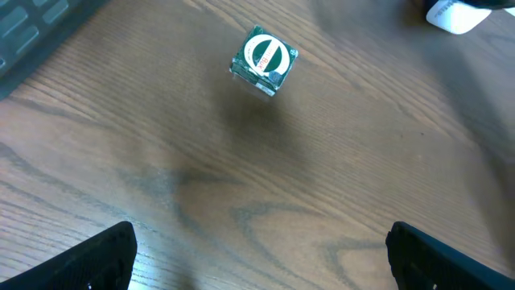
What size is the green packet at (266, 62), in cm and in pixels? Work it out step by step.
True span ≈ 6.1 cm
Opposite edges: (241, 47), (286, 75)
Span in pixels = sqrt((286 - 241)^2 + (75 - 47)^2) = 53 px
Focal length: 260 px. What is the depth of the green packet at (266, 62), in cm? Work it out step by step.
Depth = focal length * true span / span in pixels = 260 * 6.1 / 53 = 29.9 cm
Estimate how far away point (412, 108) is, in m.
0.382
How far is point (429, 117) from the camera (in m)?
0.388
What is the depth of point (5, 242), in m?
0.217
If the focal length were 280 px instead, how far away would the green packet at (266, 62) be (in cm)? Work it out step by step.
Depth = focal length * true span / span in pixels = 280 * 6.1 / 53 = 32.2 cm
